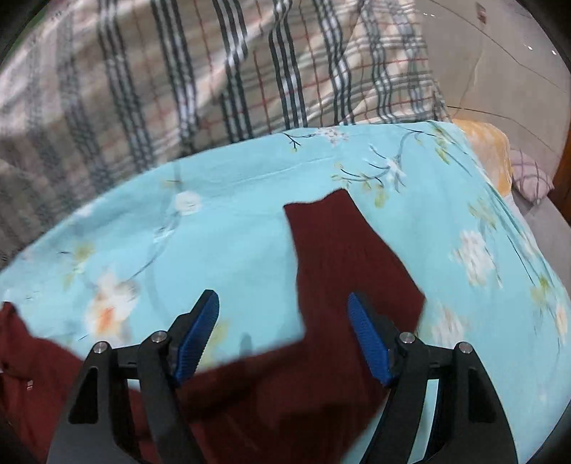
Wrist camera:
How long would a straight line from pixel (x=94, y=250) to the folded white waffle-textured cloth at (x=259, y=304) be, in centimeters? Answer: I can't answer that: there isn't a folded white waffle-textured cloth in the photo.
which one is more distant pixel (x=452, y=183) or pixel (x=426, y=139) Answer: Pixel (x=426, y=139).
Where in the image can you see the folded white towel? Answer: No folded white towel in view, so I can't say.
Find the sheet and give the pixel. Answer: (x=231, y=214)
